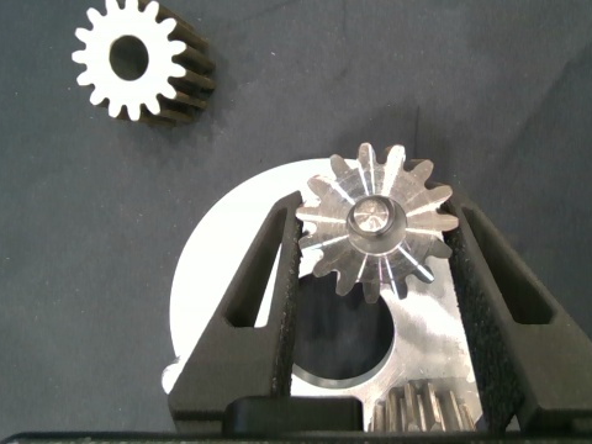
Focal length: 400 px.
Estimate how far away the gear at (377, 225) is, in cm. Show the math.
Real span ≈ 3.8 cm
Opposite edges: (365, 143), (387, 284)
Span in the image = √((387 - 365)² + (284 - 143)²) = 143 px
Depth = focal length × real span / span in the image = 400 × 3.8 / 143 = 10.6 cm
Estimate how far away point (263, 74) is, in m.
0.16
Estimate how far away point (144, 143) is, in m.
0.17
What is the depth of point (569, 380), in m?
0.07
